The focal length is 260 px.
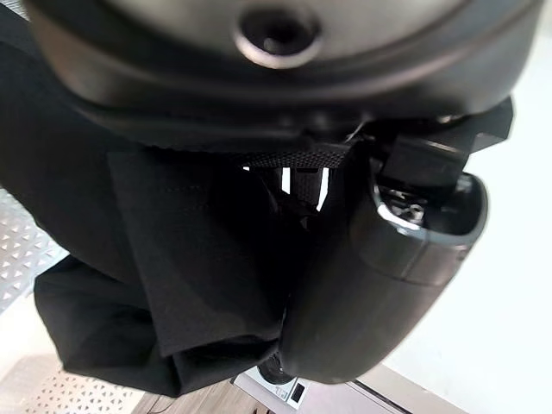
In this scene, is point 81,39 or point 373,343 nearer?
point 81,39

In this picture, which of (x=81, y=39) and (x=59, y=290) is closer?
(x=81, y=39)

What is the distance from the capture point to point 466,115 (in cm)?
6.0

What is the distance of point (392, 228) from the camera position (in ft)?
0.20

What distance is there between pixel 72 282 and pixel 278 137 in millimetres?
110

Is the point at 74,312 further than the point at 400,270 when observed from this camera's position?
Yes

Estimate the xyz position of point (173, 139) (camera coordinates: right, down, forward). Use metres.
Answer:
(-0.029, -0.020, 0.067)

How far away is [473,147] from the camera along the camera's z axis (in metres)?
0.06

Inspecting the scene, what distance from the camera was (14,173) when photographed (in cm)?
10.1

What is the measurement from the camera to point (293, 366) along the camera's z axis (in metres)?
0.10

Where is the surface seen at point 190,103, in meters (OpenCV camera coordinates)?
(-0.022, -0.026, 0.059)

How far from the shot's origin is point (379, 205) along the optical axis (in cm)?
6.1

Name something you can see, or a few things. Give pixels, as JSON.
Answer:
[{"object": "black cloth", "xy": [172, 266]}]

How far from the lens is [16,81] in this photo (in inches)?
3.80

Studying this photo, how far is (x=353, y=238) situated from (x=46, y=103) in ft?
0.39

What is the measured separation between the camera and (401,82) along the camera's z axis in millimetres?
53

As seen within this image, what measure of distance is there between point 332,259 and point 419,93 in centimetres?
4.5

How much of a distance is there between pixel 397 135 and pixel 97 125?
0.331 ft
